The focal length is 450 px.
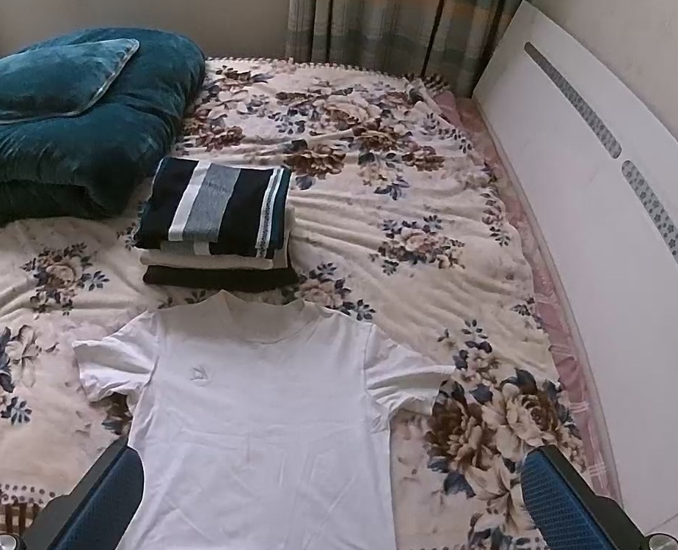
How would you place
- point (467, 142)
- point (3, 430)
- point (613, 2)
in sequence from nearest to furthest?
point (3, 430)
point (613, 2)
point (467, 142)

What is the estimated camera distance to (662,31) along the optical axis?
0.72 m

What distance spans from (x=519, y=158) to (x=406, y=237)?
1.843 feet

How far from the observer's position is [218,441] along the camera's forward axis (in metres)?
0.67

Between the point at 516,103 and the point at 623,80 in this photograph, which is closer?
the point at 623,80

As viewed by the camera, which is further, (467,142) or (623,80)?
(467,142)

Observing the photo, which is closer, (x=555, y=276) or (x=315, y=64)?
(x=555, y=276)

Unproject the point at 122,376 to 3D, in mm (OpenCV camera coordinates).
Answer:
(-381, 172, 707)

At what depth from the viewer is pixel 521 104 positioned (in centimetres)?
132.0

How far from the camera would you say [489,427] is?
0.75m

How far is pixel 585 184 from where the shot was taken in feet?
3.22

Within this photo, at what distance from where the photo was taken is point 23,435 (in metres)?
0.60

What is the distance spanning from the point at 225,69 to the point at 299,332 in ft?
3.61

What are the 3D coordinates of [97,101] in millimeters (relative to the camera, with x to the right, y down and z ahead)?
(-595, -444, 938)

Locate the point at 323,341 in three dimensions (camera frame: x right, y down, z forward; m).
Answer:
(-0.029, 0.123, 0.824)

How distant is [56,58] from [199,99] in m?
0.49

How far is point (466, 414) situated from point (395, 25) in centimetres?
147.9

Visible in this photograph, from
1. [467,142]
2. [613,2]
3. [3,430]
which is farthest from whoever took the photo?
[467,142]

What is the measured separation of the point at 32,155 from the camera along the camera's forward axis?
815 mm

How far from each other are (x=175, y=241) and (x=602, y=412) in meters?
0.92

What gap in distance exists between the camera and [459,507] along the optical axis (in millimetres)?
642

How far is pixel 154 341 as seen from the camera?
76.9 centimetres

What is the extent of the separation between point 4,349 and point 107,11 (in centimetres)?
151.2
